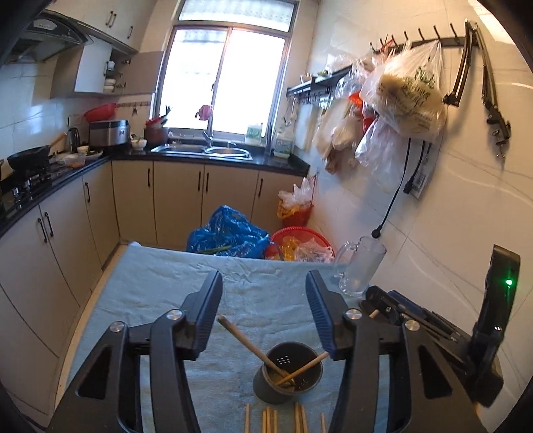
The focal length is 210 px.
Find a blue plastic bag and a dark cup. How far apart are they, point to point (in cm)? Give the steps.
Blue plastic bag: pixel (228, 233), depth ~ 87.9 cm
Dark cup: pixel (291, 355), depth ~ 25.0 cm
Difference across the image ~ 24.3 cm
Depth difference = 87.9 - 25.0 = 62.9 cm
Distance = sqrt(difference across the image**2 + depth difference**2) = sqrt(24.3**2 + 62.9**2) = 67.4 cm
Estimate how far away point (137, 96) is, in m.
1.348
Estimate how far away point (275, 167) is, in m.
1.379
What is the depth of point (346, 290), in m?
0.512
